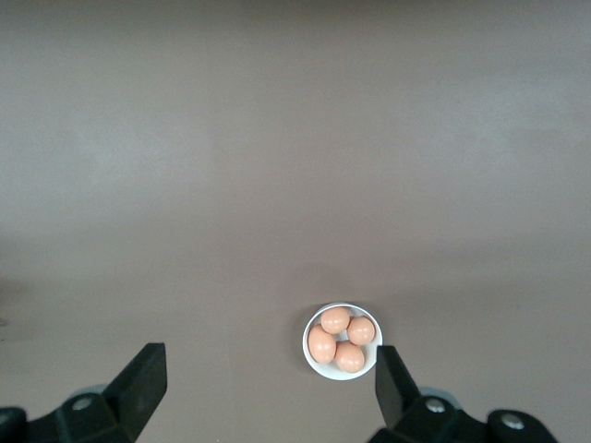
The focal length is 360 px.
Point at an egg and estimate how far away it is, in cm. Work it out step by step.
Pixel: (320, 341)
Edges: (321, 327), (321, 363)
Size in the image = 363 − 327 = 36 px
Real size ≈ 5.1 cm
Depth = focal length × real size ÷ size in the image = 360 × 5.1 ÷ 36 = 51.0 cm
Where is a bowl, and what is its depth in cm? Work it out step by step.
Pixel: (327, 369)
Edges: (329, 377), (353, 304)
Size in the image = √((353 − 329)² + (377 − 304)²) = 77 px
Real size ≈ 11.4 cm
Depth = focal length × real size ÷ size in the image = 360 × 11.4 ÷ 77 = 53.3 cm
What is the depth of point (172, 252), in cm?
55.9
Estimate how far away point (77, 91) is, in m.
0.530
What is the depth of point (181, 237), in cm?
55.6
